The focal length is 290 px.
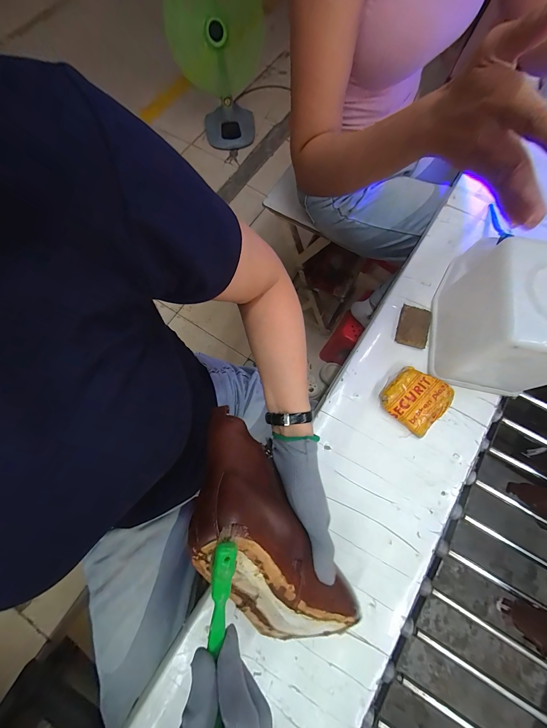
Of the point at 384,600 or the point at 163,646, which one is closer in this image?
the point at 384,600

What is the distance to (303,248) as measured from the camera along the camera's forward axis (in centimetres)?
89.5

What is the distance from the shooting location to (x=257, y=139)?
177.1cm

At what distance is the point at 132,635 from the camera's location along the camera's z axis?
1.358 ft

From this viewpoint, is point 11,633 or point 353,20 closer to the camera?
point 353,20

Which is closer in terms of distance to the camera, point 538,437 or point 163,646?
point 163,646

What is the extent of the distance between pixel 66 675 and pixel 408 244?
4.672 ft

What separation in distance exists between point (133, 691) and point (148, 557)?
0.508ft

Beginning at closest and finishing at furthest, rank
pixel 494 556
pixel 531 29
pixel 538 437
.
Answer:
pixel 531 29 → pixel 538 437 → pixel 494 556

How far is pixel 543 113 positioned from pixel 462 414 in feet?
1.248

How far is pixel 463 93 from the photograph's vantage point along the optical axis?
0.738ft

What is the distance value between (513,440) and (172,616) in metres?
0.652

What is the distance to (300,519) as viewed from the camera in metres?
0.284

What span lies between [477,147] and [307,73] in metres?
0.297

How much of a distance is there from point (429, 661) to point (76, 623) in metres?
1.185

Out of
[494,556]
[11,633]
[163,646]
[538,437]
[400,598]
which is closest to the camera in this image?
[400,598]

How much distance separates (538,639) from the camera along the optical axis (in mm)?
385

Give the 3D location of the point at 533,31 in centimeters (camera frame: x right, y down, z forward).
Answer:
(15.9, -20.4, 17.6)

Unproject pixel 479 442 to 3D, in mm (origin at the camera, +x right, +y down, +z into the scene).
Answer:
(314, 119, 438)

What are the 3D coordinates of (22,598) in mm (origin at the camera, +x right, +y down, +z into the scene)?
(-185, 174, 212)

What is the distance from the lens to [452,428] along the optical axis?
0.443 metres

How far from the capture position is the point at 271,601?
0.818ft

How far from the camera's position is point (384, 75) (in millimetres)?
435
